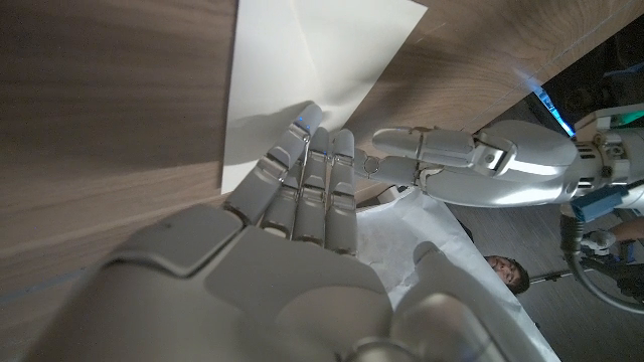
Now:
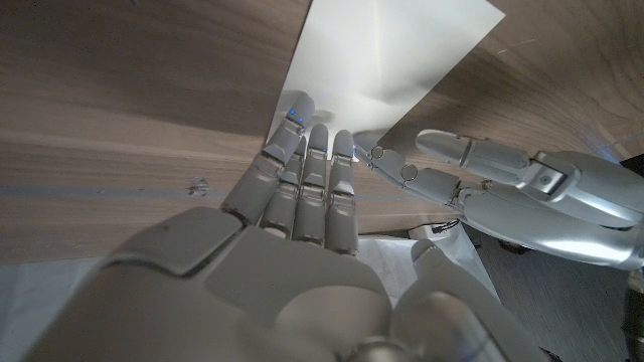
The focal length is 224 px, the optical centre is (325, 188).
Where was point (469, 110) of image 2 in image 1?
[408, 90]
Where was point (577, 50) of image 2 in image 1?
[483, 22]
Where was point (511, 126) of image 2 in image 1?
[446, 92]
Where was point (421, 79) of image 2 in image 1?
[364, 77]
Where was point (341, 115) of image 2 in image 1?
hidden
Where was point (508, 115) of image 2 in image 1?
[441, 84]
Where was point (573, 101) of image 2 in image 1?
[489, 59]
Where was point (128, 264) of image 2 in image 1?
on the gripper
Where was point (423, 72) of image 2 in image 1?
[365, 71]
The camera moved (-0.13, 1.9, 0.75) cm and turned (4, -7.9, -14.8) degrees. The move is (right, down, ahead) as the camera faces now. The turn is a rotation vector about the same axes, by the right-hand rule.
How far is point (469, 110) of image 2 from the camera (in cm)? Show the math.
Match in image 1: (408, 90)
Lens distortion: small, but non-square pixels can throw off triangulation
Depth ≈ 20.5 cm
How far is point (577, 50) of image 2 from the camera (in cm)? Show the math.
Match in image 1: (483, 22)
Lens distortion: small, but non-square pixels can throw off triangulation
Depth ≈ 16.6 cm
